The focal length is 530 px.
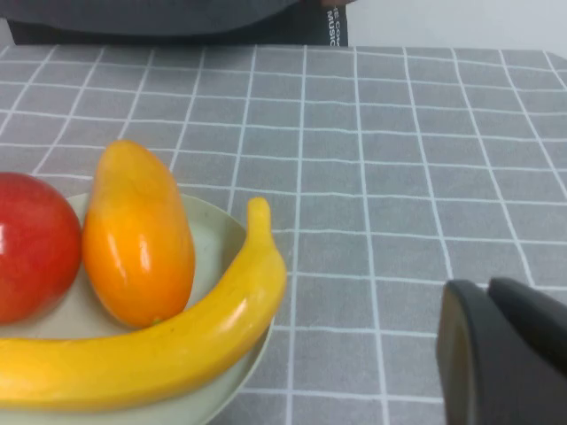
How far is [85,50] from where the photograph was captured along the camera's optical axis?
55.0cm

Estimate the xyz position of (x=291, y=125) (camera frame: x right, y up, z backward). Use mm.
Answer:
(13, 82, -469)

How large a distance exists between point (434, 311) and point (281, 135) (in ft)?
0.668

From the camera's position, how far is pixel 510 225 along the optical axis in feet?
1.274

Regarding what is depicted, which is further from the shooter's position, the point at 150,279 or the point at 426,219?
the point at 426,219

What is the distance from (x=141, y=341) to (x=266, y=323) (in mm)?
62

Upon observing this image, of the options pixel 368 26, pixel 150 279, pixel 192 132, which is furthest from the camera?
pixel 368 26

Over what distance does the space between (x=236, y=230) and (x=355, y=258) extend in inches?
3.23

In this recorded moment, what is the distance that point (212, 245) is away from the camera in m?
0.355

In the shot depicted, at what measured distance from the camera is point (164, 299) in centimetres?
27.9

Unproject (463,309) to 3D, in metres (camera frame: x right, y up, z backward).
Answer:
(0.035, -0.017, -0.100)

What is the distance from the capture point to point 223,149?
1.441ft

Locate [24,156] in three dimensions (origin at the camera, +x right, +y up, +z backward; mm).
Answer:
(-198, 49, -424)

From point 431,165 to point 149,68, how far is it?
28.9cm

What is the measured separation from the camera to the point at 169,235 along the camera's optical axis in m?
0.289

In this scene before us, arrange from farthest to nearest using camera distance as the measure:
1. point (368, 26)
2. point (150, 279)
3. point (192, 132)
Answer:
point (368, 26) → point (192, 132) → point (150, 279)

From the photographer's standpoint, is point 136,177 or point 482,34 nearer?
point 136,177

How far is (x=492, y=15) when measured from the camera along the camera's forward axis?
553mm

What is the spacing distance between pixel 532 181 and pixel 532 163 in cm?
2.4

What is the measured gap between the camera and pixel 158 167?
33.2 cm

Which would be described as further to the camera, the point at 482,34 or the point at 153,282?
the point at 482,34

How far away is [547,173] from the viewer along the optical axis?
434 mm

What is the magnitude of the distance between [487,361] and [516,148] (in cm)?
42.5
